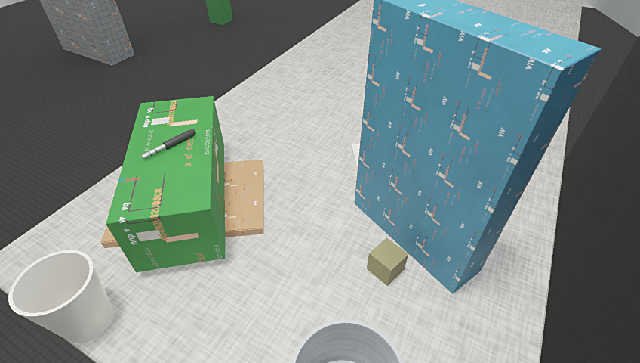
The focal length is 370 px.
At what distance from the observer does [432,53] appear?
312 millimetres

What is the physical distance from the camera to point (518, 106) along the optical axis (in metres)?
0.27

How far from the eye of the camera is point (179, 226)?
39.5cm

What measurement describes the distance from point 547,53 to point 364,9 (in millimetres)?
963

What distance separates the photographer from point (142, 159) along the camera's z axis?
0.45 m

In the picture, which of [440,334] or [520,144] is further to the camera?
[440,334]

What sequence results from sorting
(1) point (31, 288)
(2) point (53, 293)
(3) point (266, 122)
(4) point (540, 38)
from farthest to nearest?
(3) point (266, 122) → (2) point (53, 293) → (1) point (31, 288) → (4) point (540, 38)

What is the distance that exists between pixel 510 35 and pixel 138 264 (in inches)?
17.05

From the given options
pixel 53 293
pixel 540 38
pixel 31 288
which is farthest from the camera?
pixel 53 293

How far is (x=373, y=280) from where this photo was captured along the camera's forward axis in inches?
17.37

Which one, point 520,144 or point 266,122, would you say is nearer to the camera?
point 520,144

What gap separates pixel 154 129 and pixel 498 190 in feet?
1.37

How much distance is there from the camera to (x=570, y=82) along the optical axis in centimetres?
25.8

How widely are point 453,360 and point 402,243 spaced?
0.14 metres

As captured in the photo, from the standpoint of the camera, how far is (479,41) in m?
0.27

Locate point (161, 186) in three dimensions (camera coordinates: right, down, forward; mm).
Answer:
(-178, 5, 411)

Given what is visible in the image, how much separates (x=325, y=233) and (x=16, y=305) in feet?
1.07

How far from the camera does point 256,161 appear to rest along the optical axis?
58.1cm

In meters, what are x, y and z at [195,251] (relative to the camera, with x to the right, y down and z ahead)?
(-0.145, 0.081, 0.429)

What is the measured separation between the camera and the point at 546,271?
17.77 inches

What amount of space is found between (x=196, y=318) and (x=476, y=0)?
4.048ft

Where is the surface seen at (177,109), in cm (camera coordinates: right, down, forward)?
(-20.3, -10.3, 52.4)
